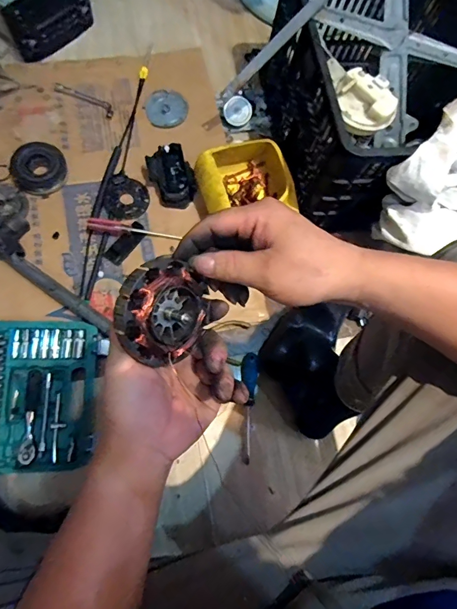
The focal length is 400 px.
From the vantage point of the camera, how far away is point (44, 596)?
25.5 cm

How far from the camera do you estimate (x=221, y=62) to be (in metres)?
1.054

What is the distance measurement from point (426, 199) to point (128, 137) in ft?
2.084

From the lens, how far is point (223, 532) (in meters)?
0.689

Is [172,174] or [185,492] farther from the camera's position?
[172,174]

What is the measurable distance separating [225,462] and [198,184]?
545 millimetres

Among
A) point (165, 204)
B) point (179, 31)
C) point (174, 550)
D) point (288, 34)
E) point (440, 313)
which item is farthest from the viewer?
point (179, 31)

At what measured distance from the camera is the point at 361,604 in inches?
12.37

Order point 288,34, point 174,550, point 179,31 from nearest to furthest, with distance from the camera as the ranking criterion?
1. point 174,550
2. point 288,34
3. point 179,31

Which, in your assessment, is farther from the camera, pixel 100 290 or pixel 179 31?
pixel 179 31

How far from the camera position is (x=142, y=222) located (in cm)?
83.8

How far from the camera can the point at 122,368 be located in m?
0.287

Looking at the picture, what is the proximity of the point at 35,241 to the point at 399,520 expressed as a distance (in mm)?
772

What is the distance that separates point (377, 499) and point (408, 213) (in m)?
0.510

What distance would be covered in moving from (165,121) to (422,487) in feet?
2.878

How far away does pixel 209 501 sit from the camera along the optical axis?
71.0 cm

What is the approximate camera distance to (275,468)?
2.390 feet

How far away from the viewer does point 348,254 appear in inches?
11.27

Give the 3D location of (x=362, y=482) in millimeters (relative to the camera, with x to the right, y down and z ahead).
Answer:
(127, 169, 381)

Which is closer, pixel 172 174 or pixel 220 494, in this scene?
pixel 220 494

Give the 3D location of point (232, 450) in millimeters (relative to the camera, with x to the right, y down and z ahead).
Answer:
(8, 271, 745)

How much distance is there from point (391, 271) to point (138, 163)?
2.405 feet

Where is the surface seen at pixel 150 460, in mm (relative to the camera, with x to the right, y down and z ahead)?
(-56, 112, 288)
